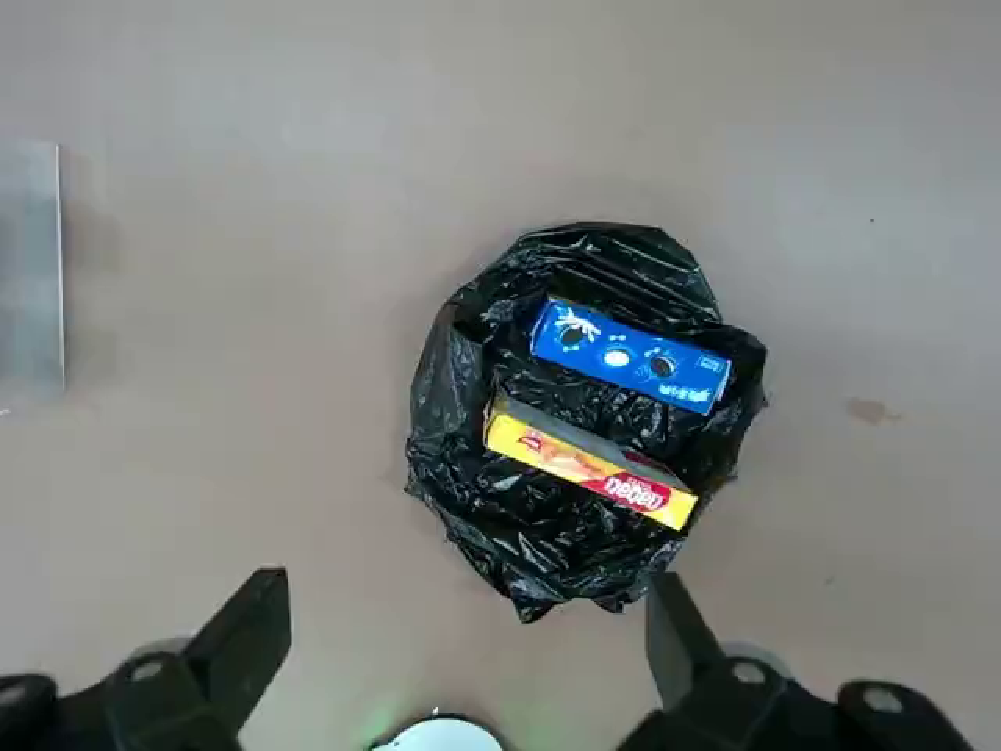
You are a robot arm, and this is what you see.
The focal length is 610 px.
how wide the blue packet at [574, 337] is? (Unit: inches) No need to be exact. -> 2 in
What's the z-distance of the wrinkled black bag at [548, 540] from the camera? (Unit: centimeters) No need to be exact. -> 62 cm
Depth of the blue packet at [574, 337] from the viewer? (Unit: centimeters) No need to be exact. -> 53 cm
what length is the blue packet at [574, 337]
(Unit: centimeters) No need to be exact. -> 18 cm
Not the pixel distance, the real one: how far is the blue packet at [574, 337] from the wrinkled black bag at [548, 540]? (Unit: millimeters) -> 220 mm
